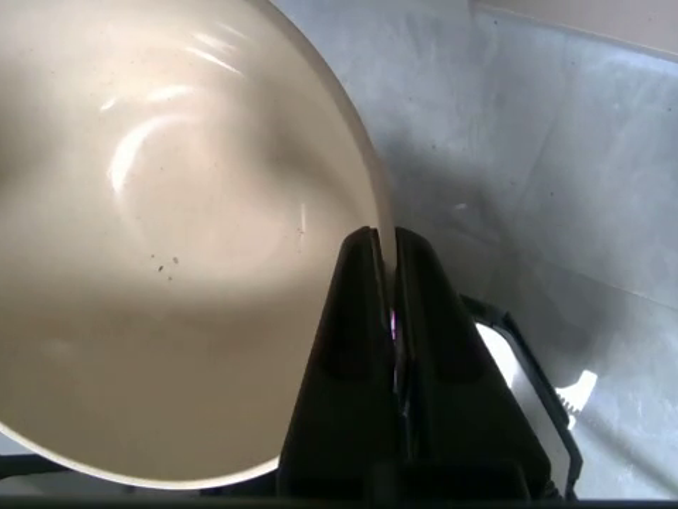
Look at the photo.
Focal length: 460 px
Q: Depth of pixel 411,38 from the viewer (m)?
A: About 0.612 meters.
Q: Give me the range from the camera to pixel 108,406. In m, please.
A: About 0.162 meters.
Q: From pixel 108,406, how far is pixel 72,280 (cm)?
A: About 4.9 centimeters.
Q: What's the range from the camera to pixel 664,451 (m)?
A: About 0.606 meters.
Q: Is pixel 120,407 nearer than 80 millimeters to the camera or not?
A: No.
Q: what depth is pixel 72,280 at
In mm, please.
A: About 176 millimeters.
